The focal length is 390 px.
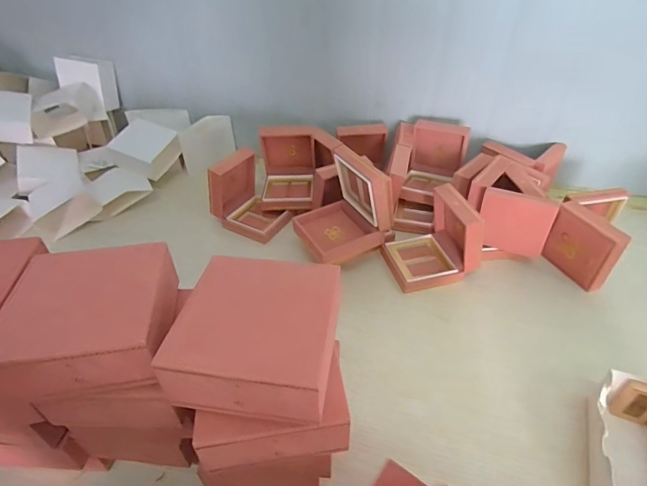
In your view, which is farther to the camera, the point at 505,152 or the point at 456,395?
the point at 505,152

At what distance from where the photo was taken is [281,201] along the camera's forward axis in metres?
0.645

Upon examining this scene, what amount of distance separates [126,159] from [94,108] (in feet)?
0.448

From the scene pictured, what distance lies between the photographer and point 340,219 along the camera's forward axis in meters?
0.561

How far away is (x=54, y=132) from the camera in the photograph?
722 millimetres

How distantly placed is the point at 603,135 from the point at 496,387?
18.87 inches

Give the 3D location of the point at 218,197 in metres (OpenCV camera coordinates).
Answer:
(-0.164, -0.071, 0.610)

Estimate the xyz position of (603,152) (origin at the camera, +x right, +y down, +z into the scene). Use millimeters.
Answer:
(470, -152, 657)

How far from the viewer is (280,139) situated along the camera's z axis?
0.654 meters

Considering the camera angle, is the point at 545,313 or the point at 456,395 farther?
the point at 545,313

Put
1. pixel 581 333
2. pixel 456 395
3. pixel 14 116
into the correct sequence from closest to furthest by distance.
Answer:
pixel 456 395 → pixel 581 333 → pixel 14 116

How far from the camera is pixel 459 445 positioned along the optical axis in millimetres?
391

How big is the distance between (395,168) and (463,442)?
1.236ft

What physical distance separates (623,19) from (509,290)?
427 mm

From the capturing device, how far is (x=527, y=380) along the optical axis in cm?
44.5

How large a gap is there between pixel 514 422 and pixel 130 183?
2.325 ft

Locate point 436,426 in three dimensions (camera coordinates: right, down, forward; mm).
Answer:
(117, 189, 404)

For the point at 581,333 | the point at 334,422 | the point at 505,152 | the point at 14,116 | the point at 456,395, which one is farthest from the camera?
the point at 14,116

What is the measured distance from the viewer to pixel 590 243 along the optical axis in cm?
50.7

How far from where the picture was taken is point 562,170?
0.684 meters

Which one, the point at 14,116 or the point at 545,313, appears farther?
the point at 14,116

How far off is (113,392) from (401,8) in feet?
2.117

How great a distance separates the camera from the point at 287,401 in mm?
201
